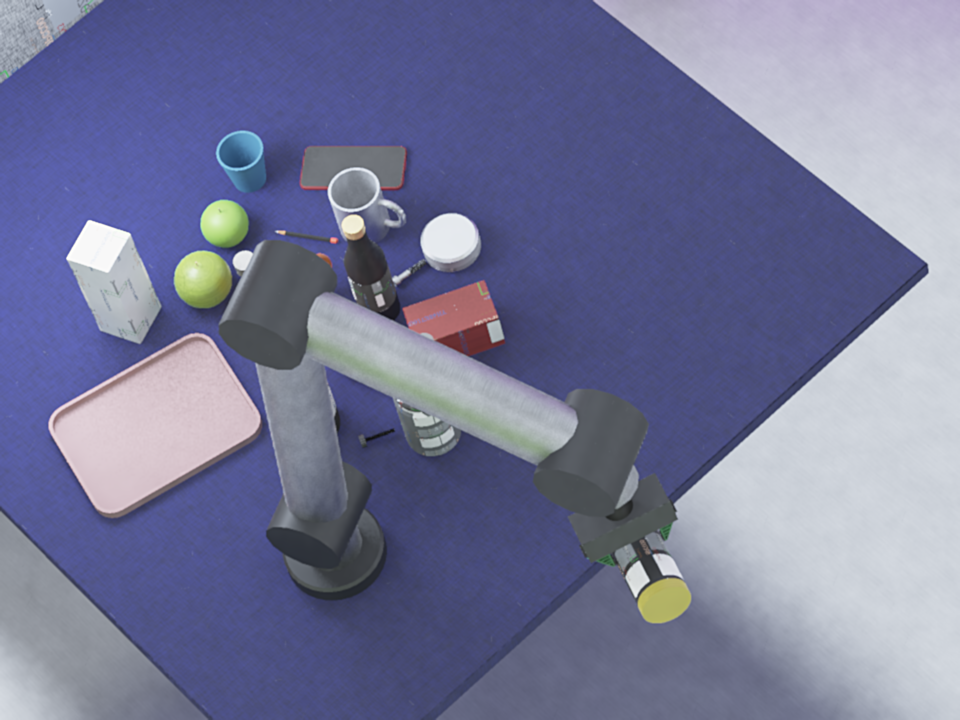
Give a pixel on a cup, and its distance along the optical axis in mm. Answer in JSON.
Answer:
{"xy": [243, 160], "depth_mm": 5163}

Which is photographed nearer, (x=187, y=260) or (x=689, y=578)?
(x=187, y=260)

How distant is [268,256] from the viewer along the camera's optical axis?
4.17 meters

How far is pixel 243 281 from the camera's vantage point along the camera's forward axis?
417.3 cm

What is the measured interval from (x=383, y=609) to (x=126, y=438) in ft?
1.59

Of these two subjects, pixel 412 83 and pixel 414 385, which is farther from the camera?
pixel 412 83

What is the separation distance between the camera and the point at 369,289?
4911 mm

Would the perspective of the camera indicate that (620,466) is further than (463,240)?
No

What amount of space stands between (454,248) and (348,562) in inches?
20.76

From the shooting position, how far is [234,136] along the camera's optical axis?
5.12 m

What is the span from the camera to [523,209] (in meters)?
5.07

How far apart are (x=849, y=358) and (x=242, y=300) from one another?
6.515ft

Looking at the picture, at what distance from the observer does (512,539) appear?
4.79m

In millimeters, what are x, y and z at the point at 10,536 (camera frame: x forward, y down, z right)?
(5968, 307, -816)

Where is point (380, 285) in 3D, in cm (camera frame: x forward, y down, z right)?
(491.3, -10.7, -14.2)

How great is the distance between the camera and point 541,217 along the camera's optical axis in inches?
199.03

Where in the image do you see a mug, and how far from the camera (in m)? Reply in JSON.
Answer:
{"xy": [363, 202], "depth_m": 5.104}

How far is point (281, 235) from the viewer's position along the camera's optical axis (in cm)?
510.6

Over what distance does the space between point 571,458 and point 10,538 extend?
6.627 feet
